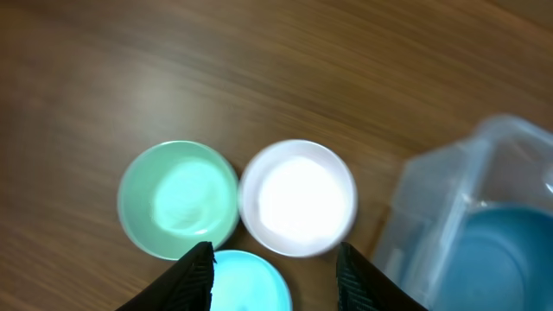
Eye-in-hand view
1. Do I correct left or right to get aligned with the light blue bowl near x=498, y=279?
Pretty sure it's right.
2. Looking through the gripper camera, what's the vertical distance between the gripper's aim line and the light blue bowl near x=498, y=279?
That's 19.4 cm down, gripper frame.
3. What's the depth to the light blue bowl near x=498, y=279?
31.7 cm.
